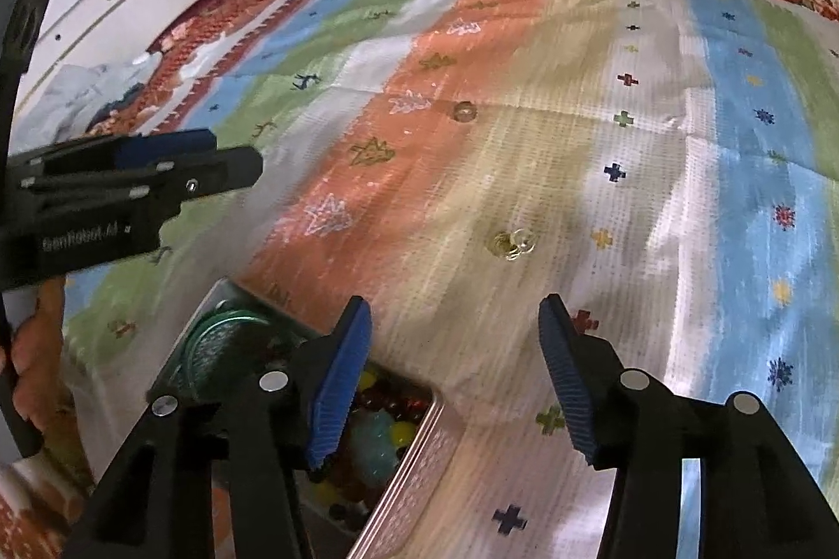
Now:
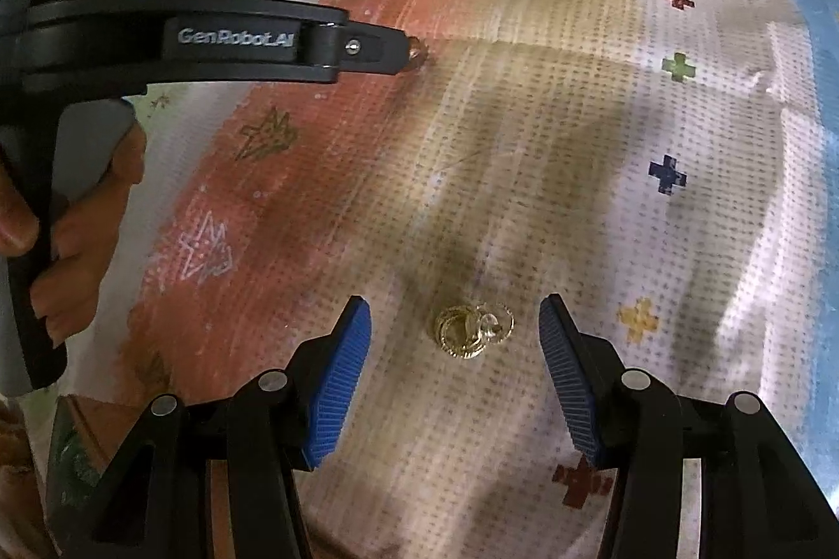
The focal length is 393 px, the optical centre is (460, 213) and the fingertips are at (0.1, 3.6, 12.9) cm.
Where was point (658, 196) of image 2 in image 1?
[609, 182]
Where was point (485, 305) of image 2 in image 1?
[519, 233]
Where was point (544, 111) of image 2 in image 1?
[547, 144]
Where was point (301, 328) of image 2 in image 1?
[410, 251]
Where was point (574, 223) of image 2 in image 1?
[565, 195]
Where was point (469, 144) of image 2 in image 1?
[505, 160]
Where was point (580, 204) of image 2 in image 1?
[567, 186]
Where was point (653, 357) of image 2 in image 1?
[612, 258]
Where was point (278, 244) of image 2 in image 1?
[390, 210]
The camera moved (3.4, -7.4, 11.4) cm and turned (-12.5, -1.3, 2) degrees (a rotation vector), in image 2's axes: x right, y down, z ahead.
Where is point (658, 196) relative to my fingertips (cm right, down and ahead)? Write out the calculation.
Match in image 1: (609, 182)
Lens distortion: large, but it mostly cancels out here
Corrected for the turn = (609, 182) rotated by (12.5, 1.3, -2) degrees = (623, 86)
Shift in y = 86 − 196 = -110 px
Pixels from centre = 86 − 213 = -127 px
Depth = (focal length × move down − pixels from centre × move ahead) / shift = (393 × (-7.4) − (-127) × 11.4) / (-110) = (-2908.2 − (-1447.8)) / (-110) = -1460.4 / (-110) = 13.3 cm
Right of the camera ≈ 7.4 cm
Down from the camera ≈ -0.6 cm
From the fingertips = (right, down, depth) − fingertips = (7.4, -0.6, 13.3) − (0.1, 3.6, 12.9) = (7.3, -4.2, 0.4) cm
If I closed now, would that point be between the fingertips? no
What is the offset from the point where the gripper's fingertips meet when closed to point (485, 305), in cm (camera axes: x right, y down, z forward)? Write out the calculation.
Match in image 1: (519, 233)
Lens distortion: small
Corrected for the turn = (519, 233) rotated by (12.5, 1.3, -2) degrees = (528, 144)
Shift in y = 144 − 305 = -161 px
Pixels from centre = 144 − 213 = -69 px
Depth = (focal length × move down − pixels from centre × move ahead) / shift = (393 × (-7.4) − (-69) × 11.4) / (-161) = (-2908.2 − (-786.6)) / (-161) = -2121.6 / (-161) = 13.2 cm
Right of the camera = (x − centre x) × depth / focal length = (485 − 460) × 13.2 / 393 = 0.8 cm
Down from the camera = (y − centre y) × depth / focal length = (305 − 213) × 13.2 / 393 = 3.1 cm
From the fingertips = (right, down, depth) − fingertips = (0.8, 3.1, 13.2) − (0.1, 3.6, 12.9) = (0.7, -0.5, 0.3) cm
If I closed now, would that point be between the fingertips? yes
